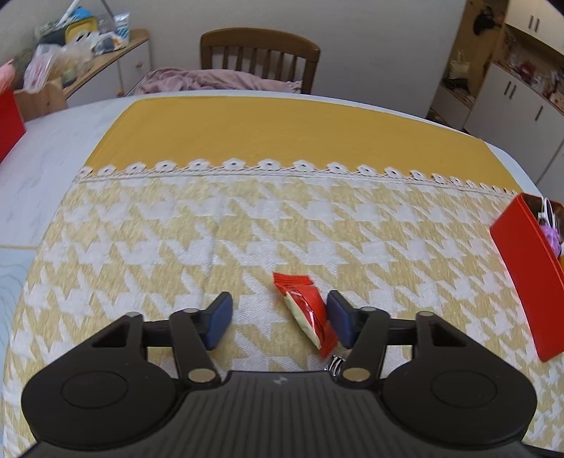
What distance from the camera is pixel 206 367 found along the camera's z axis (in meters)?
0.062

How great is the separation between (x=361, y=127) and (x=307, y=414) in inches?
14.30

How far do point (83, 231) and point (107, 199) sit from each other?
0.040 m

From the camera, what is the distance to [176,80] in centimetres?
65.3

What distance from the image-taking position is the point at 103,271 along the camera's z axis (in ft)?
0.550

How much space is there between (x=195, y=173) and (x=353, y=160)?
17.1 centimetres

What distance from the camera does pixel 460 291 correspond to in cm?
19.1

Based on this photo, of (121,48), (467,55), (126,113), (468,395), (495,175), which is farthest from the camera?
(467,55)

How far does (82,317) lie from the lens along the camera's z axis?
14.3 centimetres

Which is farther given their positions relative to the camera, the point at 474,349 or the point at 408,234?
the point at 408,234

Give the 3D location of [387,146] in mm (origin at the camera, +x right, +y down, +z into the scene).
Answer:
(141, -116, 314)

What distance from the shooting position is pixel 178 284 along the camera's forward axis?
0.171m

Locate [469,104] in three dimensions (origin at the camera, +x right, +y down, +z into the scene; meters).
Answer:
(1.879, -1.291, 1.865)

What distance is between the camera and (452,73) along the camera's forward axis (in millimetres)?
2020

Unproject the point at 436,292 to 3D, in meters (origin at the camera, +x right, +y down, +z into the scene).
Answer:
(0.131, 0.048, 0.189)

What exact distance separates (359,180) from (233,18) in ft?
2.964

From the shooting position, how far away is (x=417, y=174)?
28.3cm

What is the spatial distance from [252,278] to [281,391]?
12.9cm

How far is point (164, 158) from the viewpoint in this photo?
252mm

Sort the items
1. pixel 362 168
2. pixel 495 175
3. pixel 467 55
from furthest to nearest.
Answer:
1. pixel 467 55
2. pixel 495 175
3. pixel 362 168

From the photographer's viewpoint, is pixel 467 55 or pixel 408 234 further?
pixel 467 55

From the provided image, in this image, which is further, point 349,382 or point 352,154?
point 352,154

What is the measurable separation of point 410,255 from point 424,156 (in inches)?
7.31
